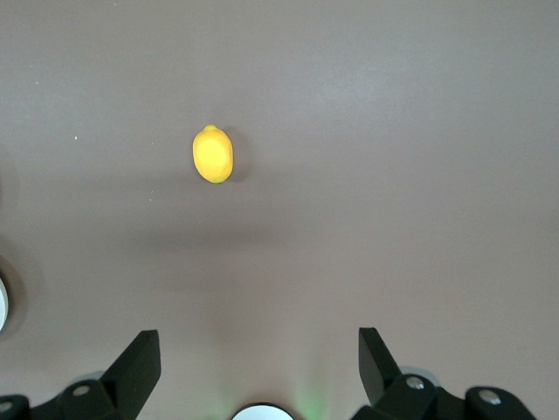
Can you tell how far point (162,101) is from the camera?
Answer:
Around 55.0 centimeters.
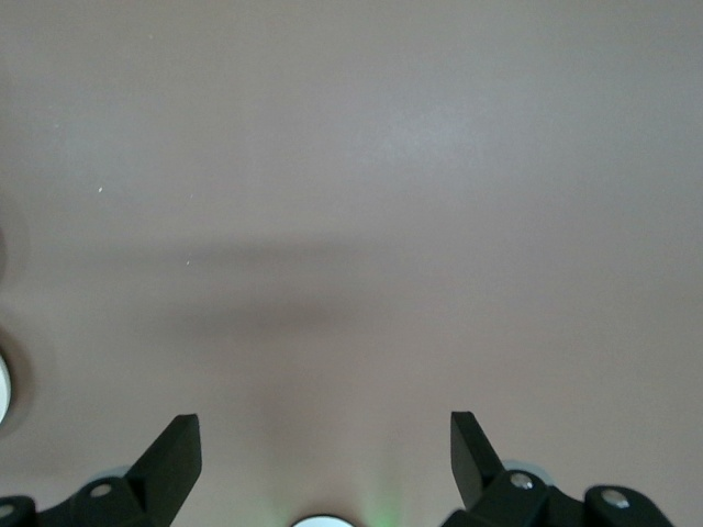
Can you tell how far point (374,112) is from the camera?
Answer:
Around 57.4 centimeters.
